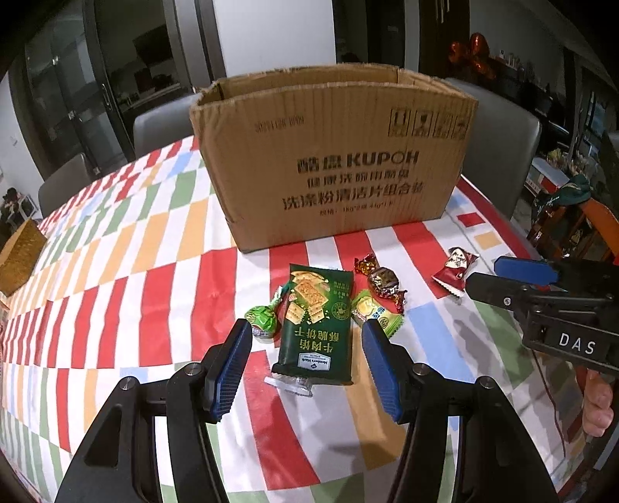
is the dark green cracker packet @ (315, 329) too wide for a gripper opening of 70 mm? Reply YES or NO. NO
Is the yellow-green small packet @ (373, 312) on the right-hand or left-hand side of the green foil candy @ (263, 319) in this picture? right
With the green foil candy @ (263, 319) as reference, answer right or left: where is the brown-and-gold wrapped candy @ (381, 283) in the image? right
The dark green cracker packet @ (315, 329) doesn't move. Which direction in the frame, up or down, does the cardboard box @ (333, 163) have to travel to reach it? down
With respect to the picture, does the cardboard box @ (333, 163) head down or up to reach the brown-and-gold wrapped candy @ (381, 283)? down
